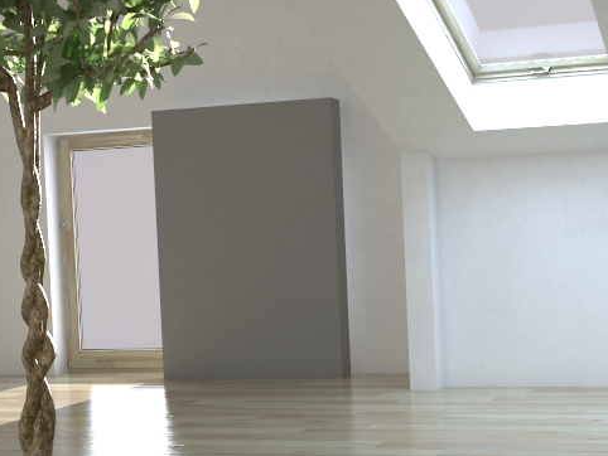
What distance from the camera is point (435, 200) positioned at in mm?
8083

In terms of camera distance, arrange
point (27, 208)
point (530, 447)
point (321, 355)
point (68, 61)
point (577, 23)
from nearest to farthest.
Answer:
point (68, 61), point (27, 208), point (530, 447), point (577, 23), point (321, 355)

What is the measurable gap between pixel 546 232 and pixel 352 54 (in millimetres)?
1997

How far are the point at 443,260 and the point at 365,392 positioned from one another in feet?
3.63

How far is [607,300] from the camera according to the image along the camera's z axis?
758 centimetres

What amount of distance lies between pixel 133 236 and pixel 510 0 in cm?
477

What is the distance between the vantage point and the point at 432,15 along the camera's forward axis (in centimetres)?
680

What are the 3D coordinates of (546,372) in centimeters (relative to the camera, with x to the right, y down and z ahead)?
(171, 102, 776)

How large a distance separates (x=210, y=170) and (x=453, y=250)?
239 centimetres

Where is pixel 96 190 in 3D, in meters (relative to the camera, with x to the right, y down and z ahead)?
(-1.84, -0.33, 10.50)

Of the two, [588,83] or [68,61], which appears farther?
[588,83]

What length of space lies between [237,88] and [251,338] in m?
2.12

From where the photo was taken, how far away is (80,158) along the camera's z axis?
10569 mm

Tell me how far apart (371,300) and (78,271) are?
9.59 feet

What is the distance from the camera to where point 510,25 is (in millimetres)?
6994

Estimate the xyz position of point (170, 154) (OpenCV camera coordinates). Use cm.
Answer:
(-108, -61, 958)

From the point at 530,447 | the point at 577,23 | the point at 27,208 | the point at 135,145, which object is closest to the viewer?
the point at 27,208

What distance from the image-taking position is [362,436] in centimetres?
619

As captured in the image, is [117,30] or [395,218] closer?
[117,30]

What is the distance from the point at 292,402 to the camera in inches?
304

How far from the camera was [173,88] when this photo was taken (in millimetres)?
9931

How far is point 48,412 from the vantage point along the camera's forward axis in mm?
2014

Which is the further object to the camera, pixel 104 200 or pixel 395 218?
pixel 104 200
